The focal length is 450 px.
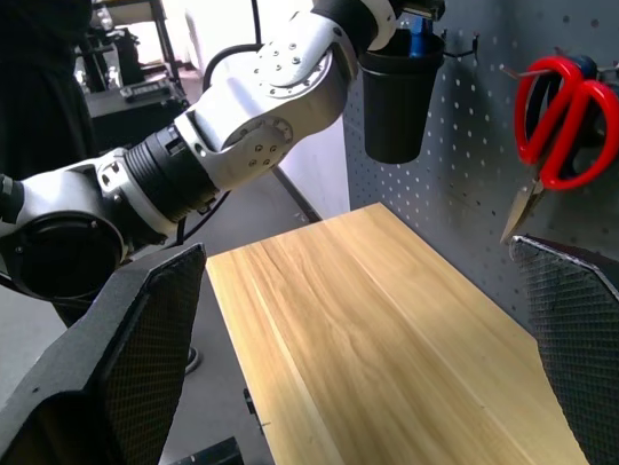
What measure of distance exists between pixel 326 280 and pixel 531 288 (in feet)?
1.671

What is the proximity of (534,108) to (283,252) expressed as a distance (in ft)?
1.342

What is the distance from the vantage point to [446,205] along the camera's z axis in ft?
1.881

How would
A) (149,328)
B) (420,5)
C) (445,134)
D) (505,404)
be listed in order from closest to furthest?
1. (149,328)
2. (420,5)
3. (505,404)
4. (445,134)

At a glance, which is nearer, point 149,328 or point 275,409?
point 149,328

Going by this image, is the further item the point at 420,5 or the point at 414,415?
the point at 414,415

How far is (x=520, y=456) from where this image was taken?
1.218 feet

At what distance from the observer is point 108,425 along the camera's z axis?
6.2 centimetres

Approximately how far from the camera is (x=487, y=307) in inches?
20.32

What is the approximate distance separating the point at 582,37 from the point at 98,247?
0.364 metres

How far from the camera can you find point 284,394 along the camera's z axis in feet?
1.521

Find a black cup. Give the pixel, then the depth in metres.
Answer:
(401, 96), 0.419 metres

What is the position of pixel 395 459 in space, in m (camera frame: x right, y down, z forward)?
(0.074, 0.198, 0.388)

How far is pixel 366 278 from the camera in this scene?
591 mm

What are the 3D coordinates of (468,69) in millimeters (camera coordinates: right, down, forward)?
(157, -161, 436)

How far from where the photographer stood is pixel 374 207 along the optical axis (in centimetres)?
72.8

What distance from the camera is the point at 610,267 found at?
2.92 inches

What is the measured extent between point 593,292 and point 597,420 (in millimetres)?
21
